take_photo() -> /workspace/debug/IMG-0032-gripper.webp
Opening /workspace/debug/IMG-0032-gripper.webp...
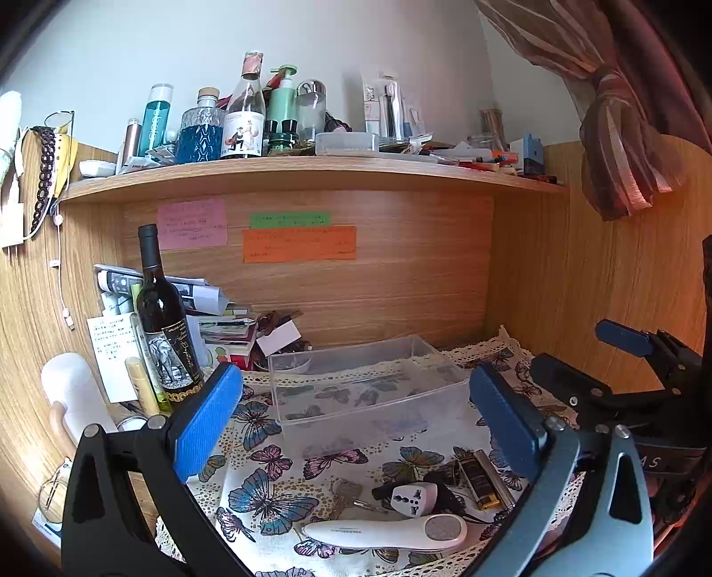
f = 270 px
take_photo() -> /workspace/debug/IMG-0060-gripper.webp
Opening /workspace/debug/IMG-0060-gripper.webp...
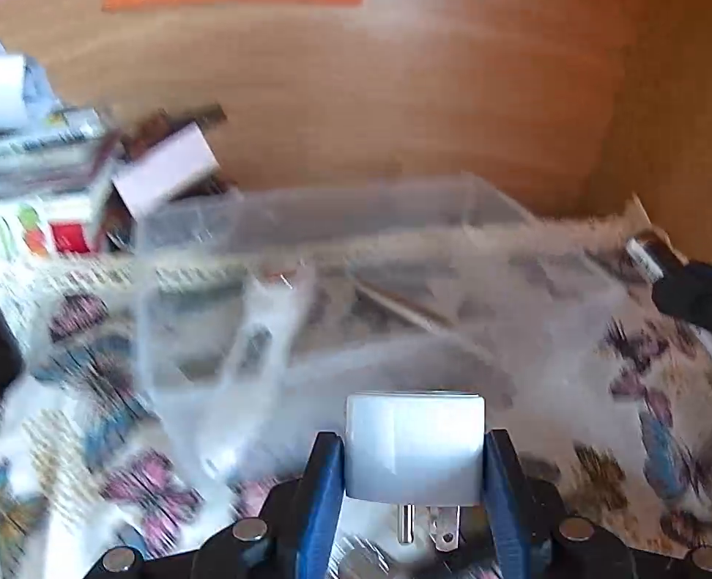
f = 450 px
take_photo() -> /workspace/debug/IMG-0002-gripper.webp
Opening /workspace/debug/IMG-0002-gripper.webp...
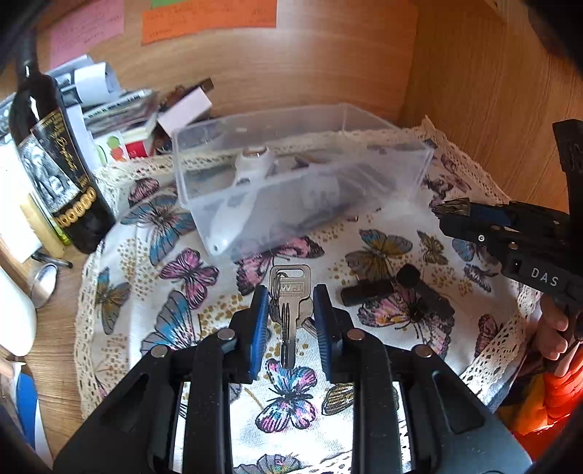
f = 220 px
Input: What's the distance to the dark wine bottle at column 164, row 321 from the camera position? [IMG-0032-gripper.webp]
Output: Depth: 0.277 meters.
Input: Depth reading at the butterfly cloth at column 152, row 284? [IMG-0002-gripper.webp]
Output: I'd say 0.160 meters.
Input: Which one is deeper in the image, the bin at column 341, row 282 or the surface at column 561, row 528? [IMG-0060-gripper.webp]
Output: The bin at column 341, row 282 lies farther out.
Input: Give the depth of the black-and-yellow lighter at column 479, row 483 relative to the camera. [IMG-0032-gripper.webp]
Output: I'd estimate 0.223 meters.
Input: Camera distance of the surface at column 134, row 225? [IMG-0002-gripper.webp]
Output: About 0.194 meters.
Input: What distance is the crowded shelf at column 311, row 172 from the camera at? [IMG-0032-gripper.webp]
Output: Estimated at 0.276 meters.
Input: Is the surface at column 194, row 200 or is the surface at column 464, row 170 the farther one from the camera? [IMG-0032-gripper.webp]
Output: Farther: the surface at column 194, row 200
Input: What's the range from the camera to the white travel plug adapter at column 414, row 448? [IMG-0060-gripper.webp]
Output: Close to 0.106 meters.
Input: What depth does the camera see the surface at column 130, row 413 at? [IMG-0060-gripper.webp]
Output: Roughly 0.216 meters.
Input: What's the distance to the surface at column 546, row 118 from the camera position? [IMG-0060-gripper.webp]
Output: Its depth is about 0.427 meters.
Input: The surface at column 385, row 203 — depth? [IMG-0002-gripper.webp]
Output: 0.242 meters or so.
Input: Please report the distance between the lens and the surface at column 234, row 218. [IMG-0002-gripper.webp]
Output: Somewhere near 0.148 meters.
